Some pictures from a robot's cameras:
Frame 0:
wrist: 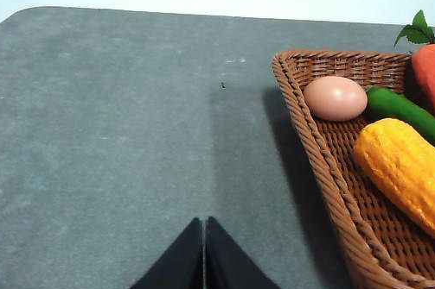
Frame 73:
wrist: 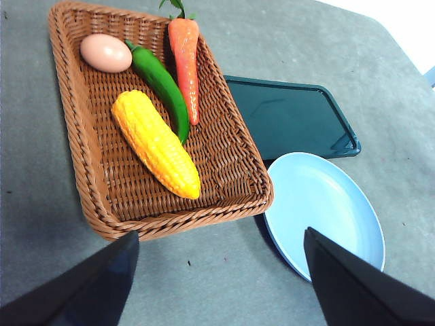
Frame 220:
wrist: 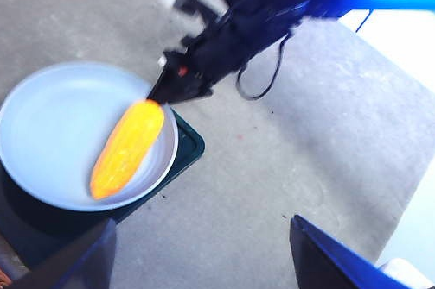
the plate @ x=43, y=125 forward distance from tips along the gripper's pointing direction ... 36.0 centimetres.
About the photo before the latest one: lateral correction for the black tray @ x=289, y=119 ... Right.
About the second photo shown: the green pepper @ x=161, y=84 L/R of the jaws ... Left.
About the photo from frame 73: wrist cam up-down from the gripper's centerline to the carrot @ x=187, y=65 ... Up 4.9 centimetres.
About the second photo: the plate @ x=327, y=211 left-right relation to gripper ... Right.
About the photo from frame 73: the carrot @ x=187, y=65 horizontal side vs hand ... Left.
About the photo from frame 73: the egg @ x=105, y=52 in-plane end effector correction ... Left 14.1 centimetres and up 6.5 centimetres.
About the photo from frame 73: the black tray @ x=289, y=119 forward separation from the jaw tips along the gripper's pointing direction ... 42.8 centimetres.
